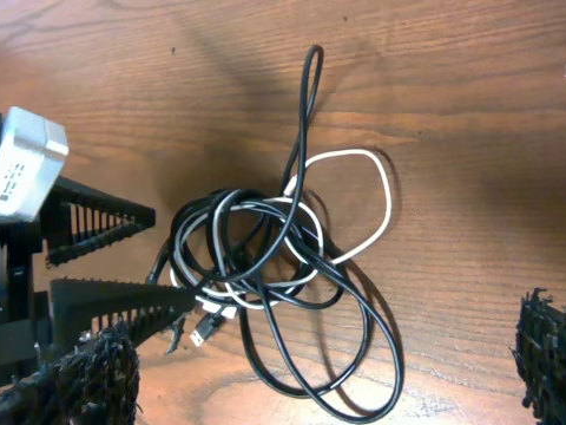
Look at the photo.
Q1. Guess how far the surface at (374, 92) is from the lens. Answer in a sentence.
A1. The z-distance from the camera to the surface at (374, 92) is 12.2 in.

Q2. How much is the distance from the surface at (298, 367) to the surface at (374, 92)? Answer in a sentence.
A2. The segment joining the surface at (298, 367) and the surface at (374, 92) has a length of 8.8 in.

Q3. Tell me the distance between the camera and the surface at (298, 367). Answer in a sentence.
A3. The distance from the camera to the surface at (298, 367) comes out to 11.1 in.

Q4. Need depth of the surface at (157, 139) from the camera. Answer in a sentence.
A4. Measured from the camera, the surface at (157, 139) is 16.7 in away.

Q5. What depth does the camera see the surface at (478, 51) at? Answer in a sentence.
A5. The range from the camera to the surface at (478, 51) is 10.9 in.

Q6. Would the surface at (504, 365) be farther from the viewpoint than the surface at (506, 52)? Yes or no?
A6. No.

Q7. Let me know the depth of the surface at (251, 344). Answer in a sentence.
A7. The camera sees the surface at (251, 344) at a depth of 12.1 in.

